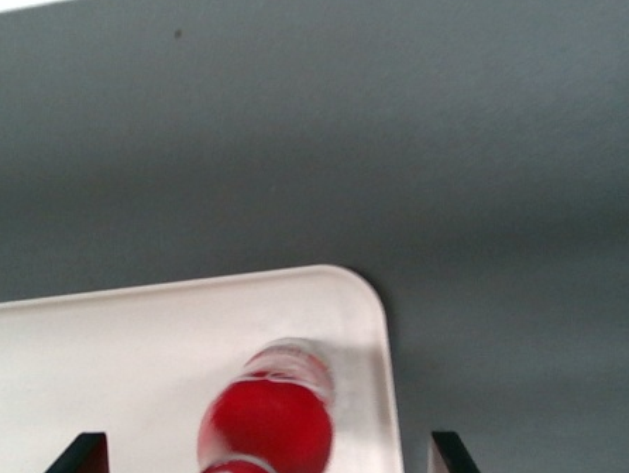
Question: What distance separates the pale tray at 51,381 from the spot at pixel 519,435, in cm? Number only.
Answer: 27.0

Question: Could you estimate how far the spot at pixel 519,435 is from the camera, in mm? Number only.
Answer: 304

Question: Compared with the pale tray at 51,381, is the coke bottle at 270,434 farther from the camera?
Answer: no

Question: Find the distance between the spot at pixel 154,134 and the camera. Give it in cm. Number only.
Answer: 31.7

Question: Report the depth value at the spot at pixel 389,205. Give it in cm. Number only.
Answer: 31.4

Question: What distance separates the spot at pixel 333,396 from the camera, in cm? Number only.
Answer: 30.2

